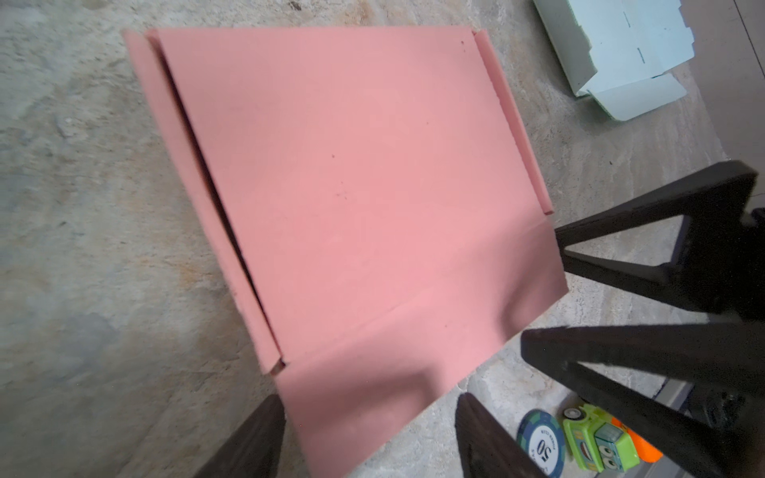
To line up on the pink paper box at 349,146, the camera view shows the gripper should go up.
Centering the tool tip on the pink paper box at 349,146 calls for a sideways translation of 0.7 cm to the left.
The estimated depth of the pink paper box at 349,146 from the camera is 10.1 cm.
